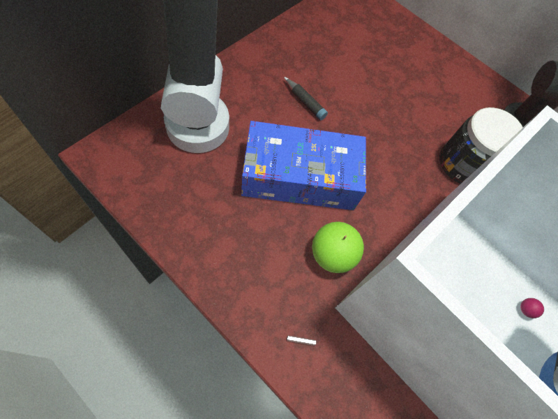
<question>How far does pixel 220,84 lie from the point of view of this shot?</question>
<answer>0.545 m</answer>
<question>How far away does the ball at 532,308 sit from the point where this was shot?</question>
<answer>0.529 m</answer>
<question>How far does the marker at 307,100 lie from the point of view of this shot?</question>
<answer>0.651 m</answer>
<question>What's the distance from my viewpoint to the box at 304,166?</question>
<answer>0.544 m</answer>
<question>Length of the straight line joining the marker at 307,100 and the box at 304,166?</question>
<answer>0.162 m</answer>
